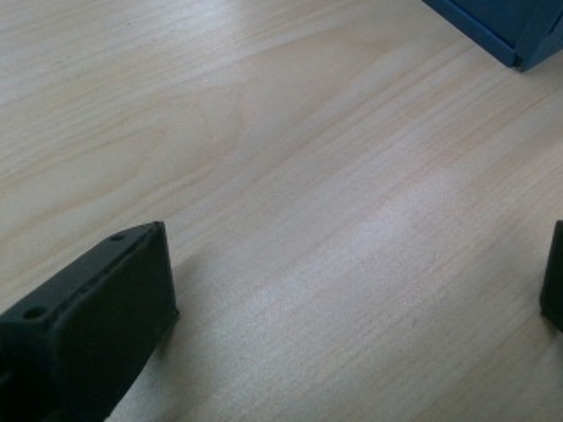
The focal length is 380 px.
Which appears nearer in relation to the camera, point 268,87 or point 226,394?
point 226,394

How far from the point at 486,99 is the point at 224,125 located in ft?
0.287

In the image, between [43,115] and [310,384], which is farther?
[43,115]

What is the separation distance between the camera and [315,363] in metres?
0.090

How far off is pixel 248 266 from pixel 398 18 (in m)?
0.111

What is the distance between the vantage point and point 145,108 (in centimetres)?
13.1

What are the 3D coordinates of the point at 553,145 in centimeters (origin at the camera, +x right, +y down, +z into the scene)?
(8.5, -2.1, 11.1)

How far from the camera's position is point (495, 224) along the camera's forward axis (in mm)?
101

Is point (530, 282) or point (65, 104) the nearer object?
point (530, 282)

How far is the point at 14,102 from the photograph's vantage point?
136 mm

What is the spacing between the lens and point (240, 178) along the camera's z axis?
11.5 cm

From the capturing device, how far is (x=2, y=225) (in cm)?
11.5

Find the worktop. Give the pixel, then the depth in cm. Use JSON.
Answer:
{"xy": [298, 176], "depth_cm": 11.4}

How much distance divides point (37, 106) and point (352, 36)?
0.366 feet

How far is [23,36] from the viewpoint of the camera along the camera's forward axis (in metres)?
0.152

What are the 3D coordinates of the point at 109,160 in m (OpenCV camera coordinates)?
(-0.052, -0.015, 0.122)

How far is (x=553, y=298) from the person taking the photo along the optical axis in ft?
0.260
